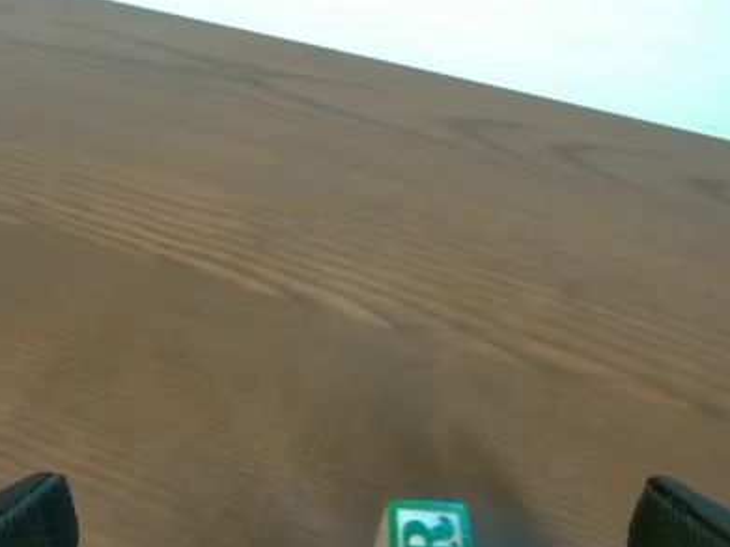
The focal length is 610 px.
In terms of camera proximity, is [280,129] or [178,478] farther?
[280,129]

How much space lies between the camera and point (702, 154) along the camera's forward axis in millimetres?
530

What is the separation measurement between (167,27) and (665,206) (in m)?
0.47

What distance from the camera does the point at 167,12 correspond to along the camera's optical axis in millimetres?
617

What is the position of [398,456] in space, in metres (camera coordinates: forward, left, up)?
(0.264, -0.015, -0.080)

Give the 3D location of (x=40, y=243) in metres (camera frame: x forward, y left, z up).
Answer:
(0.336, 0.183, 0.017)

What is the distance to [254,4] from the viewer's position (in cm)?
63.2

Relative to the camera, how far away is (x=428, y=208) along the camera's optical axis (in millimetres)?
413

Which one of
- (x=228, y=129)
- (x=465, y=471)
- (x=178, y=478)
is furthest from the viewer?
(x=228, y=129)

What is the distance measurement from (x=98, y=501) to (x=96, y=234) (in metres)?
0.17

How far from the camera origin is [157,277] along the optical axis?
328 millimetres

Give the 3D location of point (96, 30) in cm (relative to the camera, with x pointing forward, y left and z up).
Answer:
(56.2, 25.1, 22.6)

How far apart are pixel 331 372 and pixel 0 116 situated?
323 mm

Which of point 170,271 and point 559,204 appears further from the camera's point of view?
point 559,204

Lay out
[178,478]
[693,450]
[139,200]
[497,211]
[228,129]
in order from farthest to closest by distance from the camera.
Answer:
[228,129], [497,211], [139,200], [693,450], [178,478]

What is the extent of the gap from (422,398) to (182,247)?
0.539 feet

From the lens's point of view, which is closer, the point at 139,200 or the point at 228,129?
the point at 139,200

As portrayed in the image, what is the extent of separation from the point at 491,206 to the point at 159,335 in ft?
0.79

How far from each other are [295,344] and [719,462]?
8.27 inches

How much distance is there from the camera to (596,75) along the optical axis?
58.5 centimetres

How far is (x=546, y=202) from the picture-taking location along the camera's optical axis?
43.9 centimetres

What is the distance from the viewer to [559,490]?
263mm

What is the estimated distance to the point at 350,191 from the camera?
416mm
